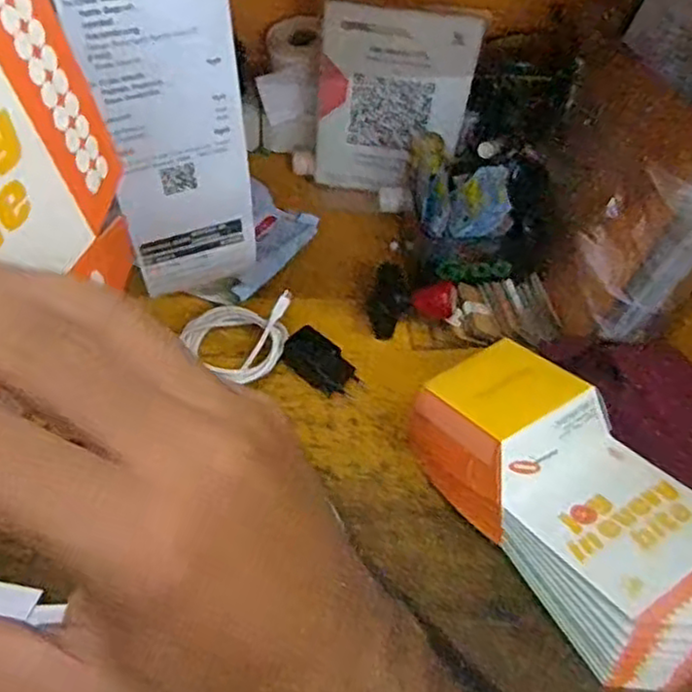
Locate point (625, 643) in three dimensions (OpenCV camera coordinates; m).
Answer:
(0.169, 0.181, 0.440)

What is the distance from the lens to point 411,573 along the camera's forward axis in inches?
21.17

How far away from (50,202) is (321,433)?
0.38 metres

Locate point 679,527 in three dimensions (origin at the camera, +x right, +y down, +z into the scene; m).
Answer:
(0.215, 0.117, 0.468)

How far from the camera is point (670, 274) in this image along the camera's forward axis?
1.881ft

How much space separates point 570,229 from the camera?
0.63m

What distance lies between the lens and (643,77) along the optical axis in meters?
0.59

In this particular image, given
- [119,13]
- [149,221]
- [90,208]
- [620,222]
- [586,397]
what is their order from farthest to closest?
1. [620,222]
2. [586,397]
3. [149,221]
4. [119,13]
5. [90,208]

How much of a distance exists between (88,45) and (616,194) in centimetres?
42.7

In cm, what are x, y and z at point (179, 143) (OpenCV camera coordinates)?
(-9.4, -11.4, 39.6)

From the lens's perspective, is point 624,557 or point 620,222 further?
point 620,222

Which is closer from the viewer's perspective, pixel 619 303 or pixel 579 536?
pixel 579 536

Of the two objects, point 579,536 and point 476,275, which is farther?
point 476,275

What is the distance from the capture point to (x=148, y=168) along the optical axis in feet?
1.31

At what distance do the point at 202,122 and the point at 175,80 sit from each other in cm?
3.1

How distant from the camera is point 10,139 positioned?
0.22 m

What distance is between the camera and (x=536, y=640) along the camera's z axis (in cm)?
51.0

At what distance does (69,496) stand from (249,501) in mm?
44

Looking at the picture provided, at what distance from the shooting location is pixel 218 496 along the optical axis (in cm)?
17.0

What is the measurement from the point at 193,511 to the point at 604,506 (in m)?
0.39

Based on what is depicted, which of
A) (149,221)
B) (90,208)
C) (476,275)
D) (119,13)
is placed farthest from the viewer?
(476,275)

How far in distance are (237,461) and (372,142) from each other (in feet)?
2.00

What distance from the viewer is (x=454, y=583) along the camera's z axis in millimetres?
535
